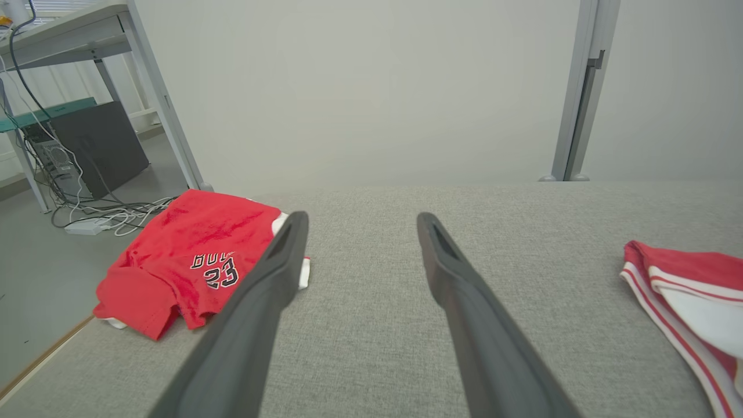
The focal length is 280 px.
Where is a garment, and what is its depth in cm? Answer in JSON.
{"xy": [174, 277], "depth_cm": 25.8}
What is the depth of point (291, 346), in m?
0.21
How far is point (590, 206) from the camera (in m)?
0.31
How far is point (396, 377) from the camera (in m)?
0.18
